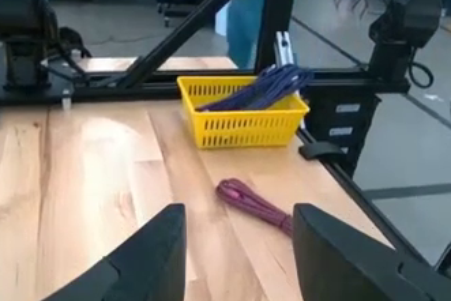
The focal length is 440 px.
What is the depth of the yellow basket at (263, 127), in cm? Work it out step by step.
Actual size ≈ 15.3 cm
Edge pixels: (185, 112), (307, 112)
Apparent size = 307 - 185 = 122 px
Distance from the camera = focal length * actual size / apparent size = 440 * 15.3 / 122 = 55.2 cm
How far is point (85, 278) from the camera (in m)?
0.068
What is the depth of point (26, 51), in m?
0.603
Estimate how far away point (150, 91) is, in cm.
67.9
